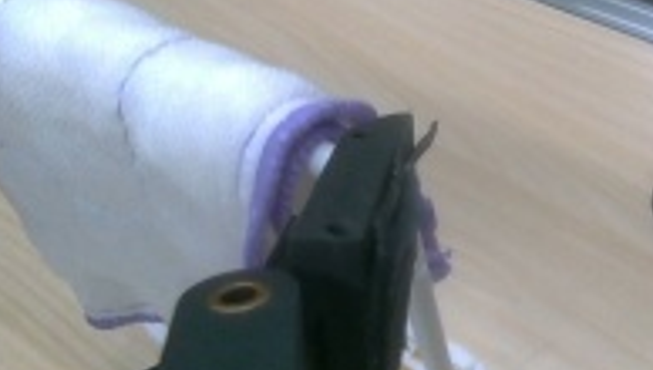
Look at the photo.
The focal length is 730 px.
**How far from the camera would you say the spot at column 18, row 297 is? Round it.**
15 inches.

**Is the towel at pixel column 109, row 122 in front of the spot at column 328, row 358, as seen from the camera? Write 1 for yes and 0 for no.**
0

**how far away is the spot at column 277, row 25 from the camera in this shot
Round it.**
18 inches.

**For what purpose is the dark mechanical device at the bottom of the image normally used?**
Grasping and holding objects.

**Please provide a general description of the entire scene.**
A dark gripper extends into the view from the bottom, beside a white cloth with purple edging. The cloth is draped above a light, wood-like surface. The image is somewhat blurry, and a greyish strip is visible in the upper right corner.

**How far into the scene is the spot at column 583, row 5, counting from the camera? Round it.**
48 inches.

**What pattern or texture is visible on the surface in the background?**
The surface has a light brown, wood-like grain with fine streaks.

